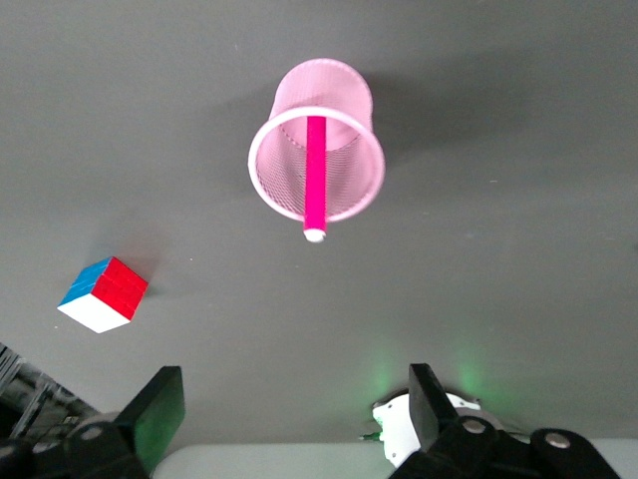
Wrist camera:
[INFO] nearest to tool tip (the coloured cube vs the pink marker @ (315, 225)): The pink marker
